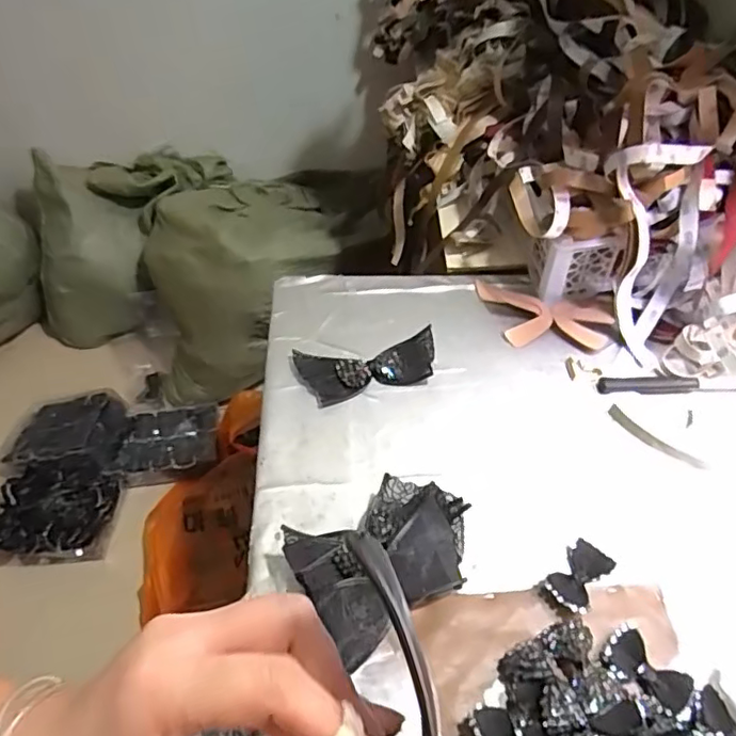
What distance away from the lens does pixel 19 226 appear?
1.728 m

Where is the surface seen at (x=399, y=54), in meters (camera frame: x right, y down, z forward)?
(0.074, -0.734, 1.432)

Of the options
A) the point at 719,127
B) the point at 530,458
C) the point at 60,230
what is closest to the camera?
the point at 530,458

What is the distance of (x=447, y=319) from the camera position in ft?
3.087

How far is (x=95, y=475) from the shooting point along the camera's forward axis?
147.7cm

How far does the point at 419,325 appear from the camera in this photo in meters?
0.923

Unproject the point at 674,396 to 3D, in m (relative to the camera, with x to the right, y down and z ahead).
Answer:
(0.426, 0.039, 0.848)

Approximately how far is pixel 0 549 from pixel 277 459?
959 millimetres

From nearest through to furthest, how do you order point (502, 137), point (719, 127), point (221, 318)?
point (719, 127) → point (502, 137) → point (221, 318)

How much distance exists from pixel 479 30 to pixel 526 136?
0.795 ft

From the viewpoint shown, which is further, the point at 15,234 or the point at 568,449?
the point at 15,234

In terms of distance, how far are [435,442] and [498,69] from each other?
2.238ft

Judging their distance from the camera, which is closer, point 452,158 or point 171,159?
point 452,158

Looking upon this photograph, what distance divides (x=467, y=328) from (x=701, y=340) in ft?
1.088

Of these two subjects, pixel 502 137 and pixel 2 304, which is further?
pixel 2 304

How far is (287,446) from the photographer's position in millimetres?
804

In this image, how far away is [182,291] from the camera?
153.8 cm

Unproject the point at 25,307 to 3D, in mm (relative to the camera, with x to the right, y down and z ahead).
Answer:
(-1001, -176, 1782)

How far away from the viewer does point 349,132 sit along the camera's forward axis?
179.2cm

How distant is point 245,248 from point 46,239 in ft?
2.083

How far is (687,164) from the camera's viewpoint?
0.801 meters

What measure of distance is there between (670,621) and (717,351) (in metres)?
0.376

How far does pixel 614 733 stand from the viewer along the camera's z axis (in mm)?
553
